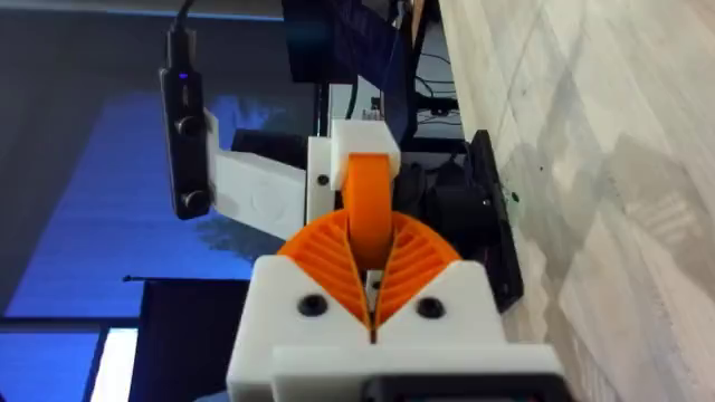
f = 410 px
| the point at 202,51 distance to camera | 3.06 m |
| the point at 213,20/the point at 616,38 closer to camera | the point at 616,38 |
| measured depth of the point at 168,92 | 0.30 m |
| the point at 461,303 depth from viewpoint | 0.14 m |
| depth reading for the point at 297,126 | 2.60 m |
